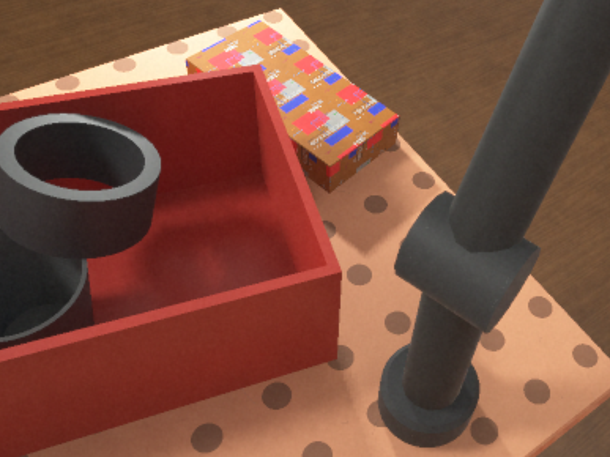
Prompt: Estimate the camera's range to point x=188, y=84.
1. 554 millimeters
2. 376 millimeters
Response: 1.

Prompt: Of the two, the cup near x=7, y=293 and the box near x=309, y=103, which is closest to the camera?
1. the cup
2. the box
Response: 1.

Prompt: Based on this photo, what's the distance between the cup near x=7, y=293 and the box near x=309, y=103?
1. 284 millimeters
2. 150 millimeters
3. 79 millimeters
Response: 1.

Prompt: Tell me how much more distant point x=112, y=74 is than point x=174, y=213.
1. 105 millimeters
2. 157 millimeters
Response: 1.

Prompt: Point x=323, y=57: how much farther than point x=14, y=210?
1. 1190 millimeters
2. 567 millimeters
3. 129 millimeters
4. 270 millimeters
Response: 4.

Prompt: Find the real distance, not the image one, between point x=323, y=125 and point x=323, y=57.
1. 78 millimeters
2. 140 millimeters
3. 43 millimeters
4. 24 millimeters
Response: 2.

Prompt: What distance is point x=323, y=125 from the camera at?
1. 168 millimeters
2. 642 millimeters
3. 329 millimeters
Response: 2.

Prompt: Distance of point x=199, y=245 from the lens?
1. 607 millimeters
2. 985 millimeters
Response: 1.

